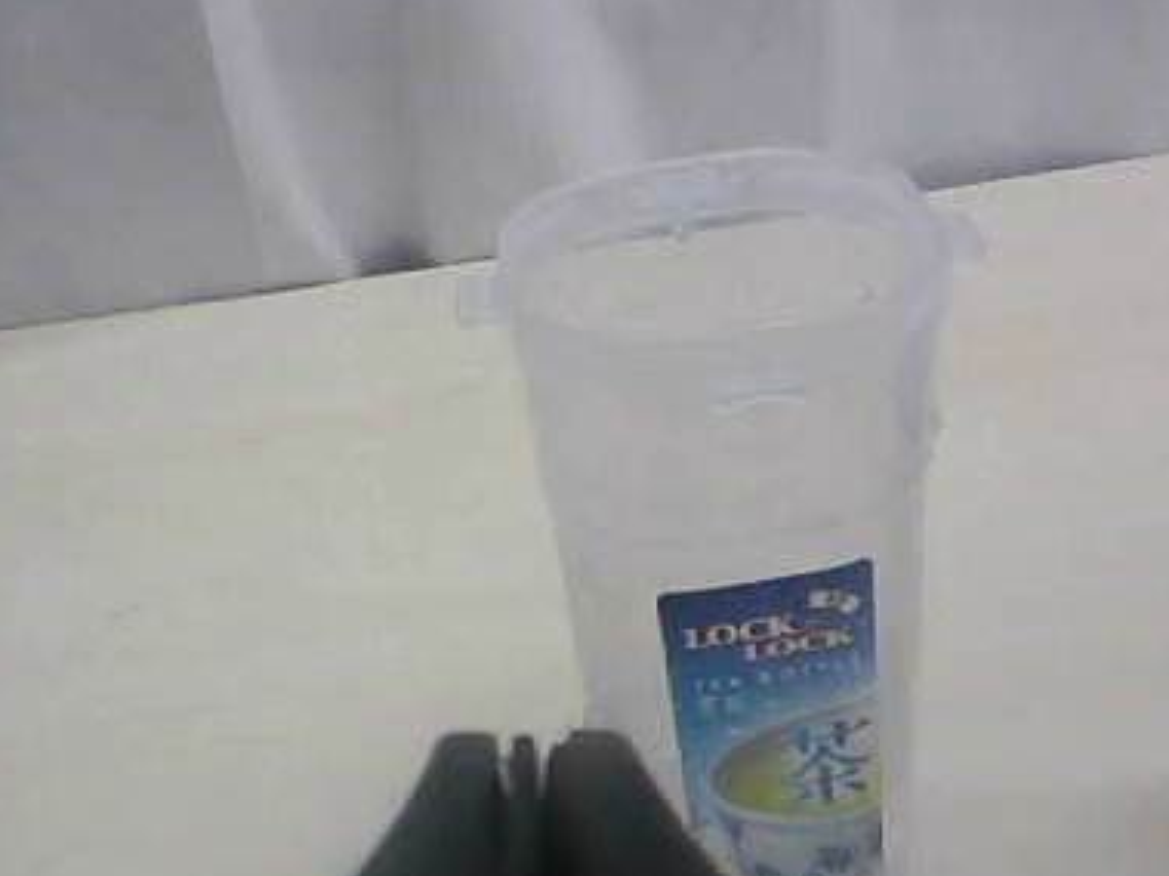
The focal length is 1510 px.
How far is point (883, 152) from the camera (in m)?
0.67
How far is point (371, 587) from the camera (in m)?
0.48
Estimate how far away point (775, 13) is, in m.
0.64
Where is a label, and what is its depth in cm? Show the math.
Pixel: (775, 686)
Endpoints: (682, 771), (880, 742)
Apparent size = sqrt((880 - 682)**2 + (771 - 742)**2) = 200 px
Physical size ~ 3.9 cm
Depth = focal length * physical size / apparent size = 1510 * 3.9 / 200 = 29.4 cm
